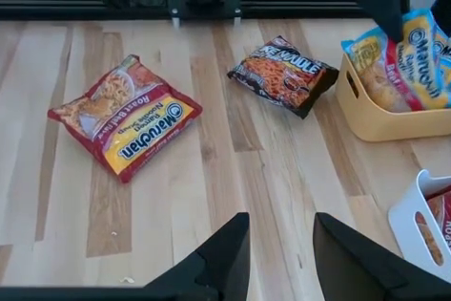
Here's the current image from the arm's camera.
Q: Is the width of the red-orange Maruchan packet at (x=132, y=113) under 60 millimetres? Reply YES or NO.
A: NO.
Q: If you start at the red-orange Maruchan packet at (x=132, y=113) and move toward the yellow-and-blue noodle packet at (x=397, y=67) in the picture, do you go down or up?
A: Up.
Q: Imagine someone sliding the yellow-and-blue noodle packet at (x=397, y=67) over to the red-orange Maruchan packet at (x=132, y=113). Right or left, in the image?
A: Left.
